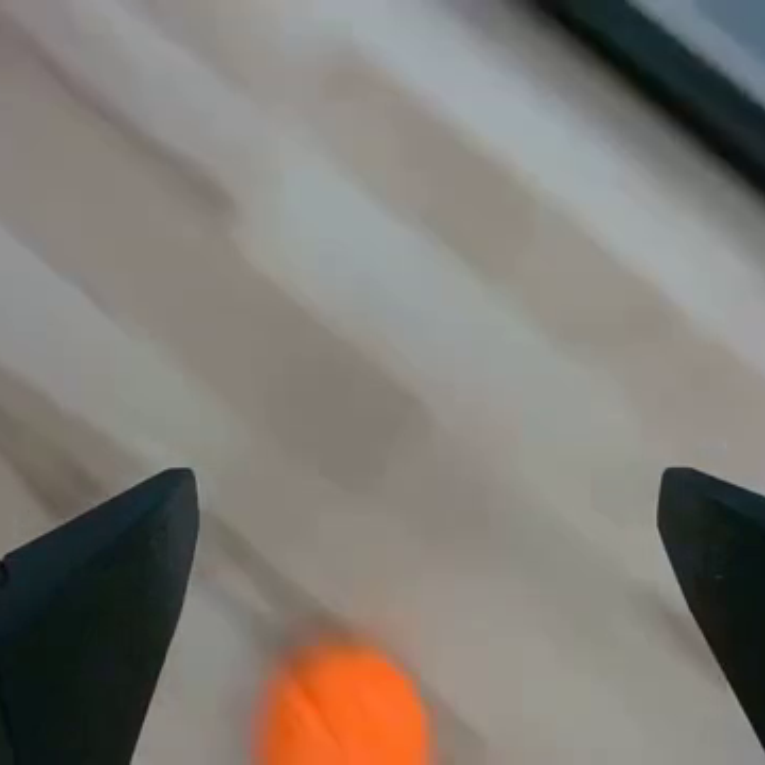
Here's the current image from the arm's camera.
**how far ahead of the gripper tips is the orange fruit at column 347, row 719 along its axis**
roughly 53 millimeters

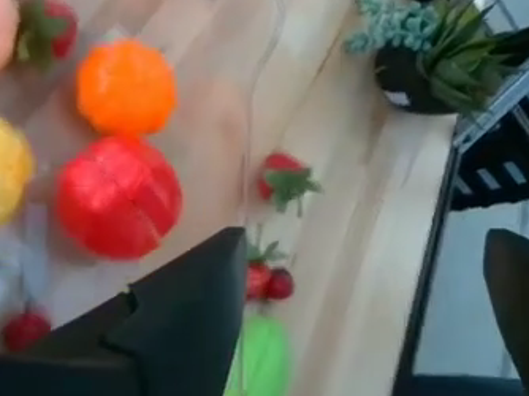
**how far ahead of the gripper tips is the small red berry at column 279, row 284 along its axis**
roughly 177 millimeters

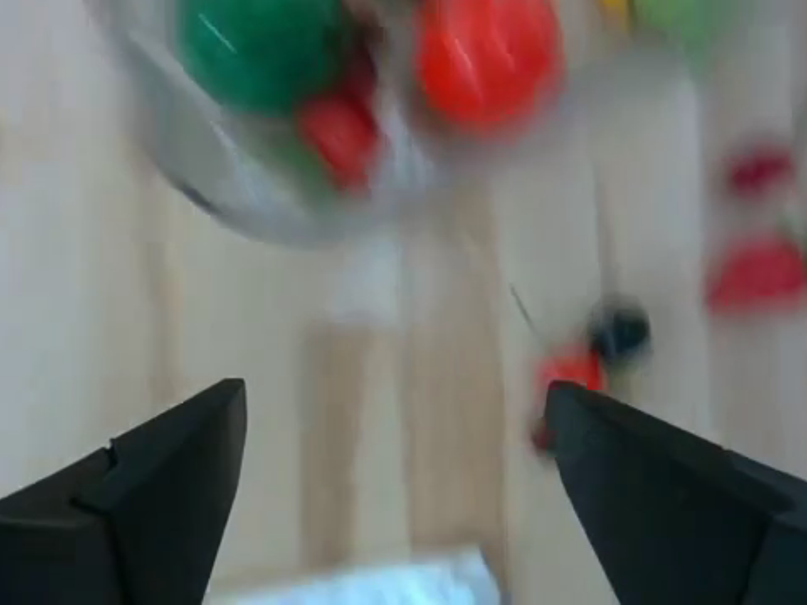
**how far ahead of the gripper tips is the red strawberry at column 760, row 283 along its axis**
roughly 105 millimeters

